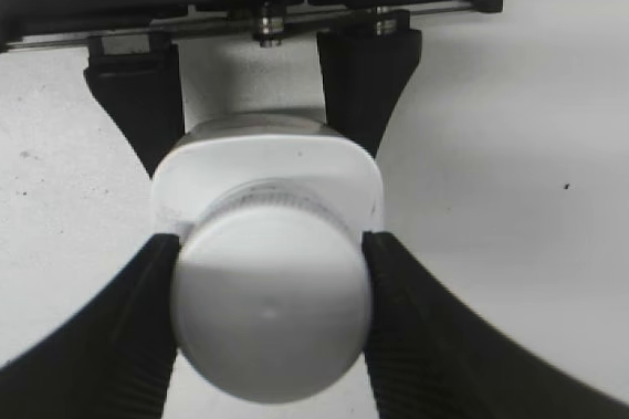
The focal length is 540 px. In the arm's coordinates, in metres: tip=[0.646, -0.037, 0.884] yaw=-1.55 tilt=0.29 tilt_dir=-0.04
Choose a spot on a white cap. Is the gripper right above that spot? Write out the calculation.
White cap: at (270, 313)
Where the gripper would land: (272, 274)
Offset right in the picture ≈ -0.002 m
Offset up in the picture ≈ 0.001 m
Picture right, in the arm's axes = (cos(yaw), sin(yaw)) = (cos(-1.55), sin(-1.55)) = (0.021, -1.000)
Picture up, in the arm's axes = (-sin(yaw), cos(yaw)) = (1.000, 0.021)
Move = offset right × picture right + offset up × picture up = -0.002 × (0.021, -1.000) + 0.001 × (1.000, 0.021) = (0.001, 0.002) m
Goal = tip + move = (0.646, -0.037) + (0.001, 0.002) = (0.647, -0.035) m
Length of the move = √(0.001² + 0.002²) = 0.002 m
Lined up (within 0.02 m)? 0.002 < 0.02, so yes
